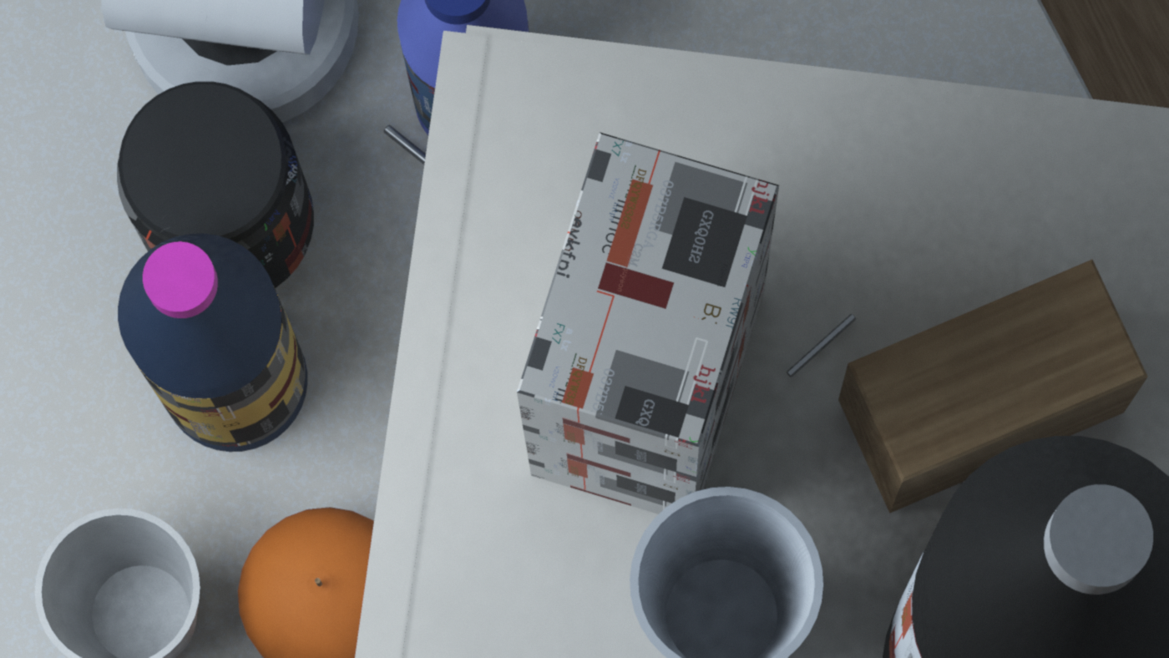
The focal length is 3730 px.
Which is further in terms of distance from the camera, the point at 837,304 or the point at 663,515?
the point at 837,304

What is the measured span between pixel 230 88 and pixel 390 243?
0.459 ft

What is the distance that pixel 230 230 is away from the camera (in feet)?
5.49

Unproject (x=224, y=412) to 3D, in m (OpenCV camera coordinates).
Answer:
(-0.162, 0.037, 1.674)

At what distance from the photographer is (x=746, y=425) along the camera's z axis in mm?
1406

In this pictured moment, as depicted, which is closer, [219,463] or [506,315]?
[506,315]

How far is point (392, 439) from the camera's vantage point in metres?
1.41

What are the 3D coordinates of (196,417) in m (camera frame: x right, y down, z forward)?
(-0.175, 0.040, 1.687)

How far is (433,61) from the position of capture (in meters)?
1.66

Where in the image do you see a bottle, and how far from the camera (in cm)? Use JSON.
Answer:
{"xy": [214, 341], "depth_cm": 159.8}

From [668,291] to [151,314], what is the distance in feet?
1.32

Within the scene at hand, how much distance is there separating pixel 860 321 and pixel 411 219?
0.42 m

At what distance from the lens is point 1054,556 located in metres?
1.08

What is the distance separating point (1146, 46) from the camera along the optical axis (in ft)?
8.76

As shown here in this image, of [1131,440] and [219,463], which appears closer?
[1131,440]

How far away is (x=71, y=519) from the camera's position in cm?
176.4

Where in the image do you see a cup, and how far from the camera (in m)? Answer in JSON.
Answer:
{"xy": [726, 577], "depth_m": 1.390}

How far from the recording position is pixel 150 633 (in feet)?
5.74

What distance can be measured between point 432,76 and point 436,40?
0.03 meters
